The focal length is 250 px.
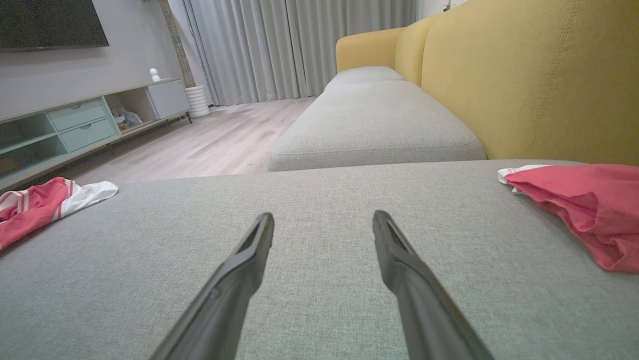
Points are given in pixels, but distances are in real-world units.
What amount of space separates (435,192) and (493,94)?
45.8 cm

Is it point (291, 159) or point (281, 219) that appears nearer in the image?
point (281, 219)

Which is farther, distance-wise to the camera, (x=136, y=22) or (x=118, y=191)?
(x=136, y=22)

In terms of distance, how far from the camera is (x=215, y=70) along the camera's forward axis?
11.910 ft

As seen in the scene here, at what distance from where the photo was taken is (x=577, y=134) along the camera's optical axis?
0.443 metres

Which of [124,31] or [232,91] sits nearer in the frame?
[124,31]

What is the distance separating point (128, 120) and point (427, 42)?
2.605 meters

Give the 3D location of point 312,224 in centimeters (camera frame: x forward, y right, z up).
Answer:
(27.3, -0.8, -2.8)

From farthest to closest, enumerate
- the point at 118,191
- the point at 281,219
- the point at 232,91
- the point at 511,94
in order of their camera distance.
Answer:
1. the point at 232,91
2. the point at 511,94
3. the point at 118,191
4. the point at 281,219

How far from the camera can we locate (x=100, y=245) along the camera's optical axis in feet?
0.964

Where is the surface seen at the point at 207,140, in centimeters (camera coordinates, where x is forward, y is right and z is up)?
(218.0, -100.3, 53.1)

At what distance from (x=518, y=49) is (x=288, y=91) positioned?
3518 millimetres

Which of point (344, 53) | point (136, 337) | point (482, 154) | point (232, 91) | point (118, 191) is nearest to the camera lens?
point (136, 337)

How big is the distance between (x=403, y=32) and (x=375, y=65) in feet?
1.469

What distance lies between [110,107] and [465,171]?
304.1cm

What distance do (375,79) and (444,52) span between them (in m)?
0.627

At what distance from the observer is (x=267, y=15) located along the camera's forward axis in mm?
3193

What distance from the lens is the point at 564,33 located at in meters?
0.390

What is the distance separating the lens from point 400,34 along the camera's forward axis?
2.295 meters

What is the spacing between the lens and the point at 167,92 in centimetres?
253.6

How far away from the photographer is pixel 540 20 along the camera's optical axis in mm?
423

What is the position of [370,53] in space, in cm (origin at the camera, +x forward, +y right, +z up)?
(255.0, 53.1, 152.9)

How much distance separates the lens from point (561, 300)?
0.172 m
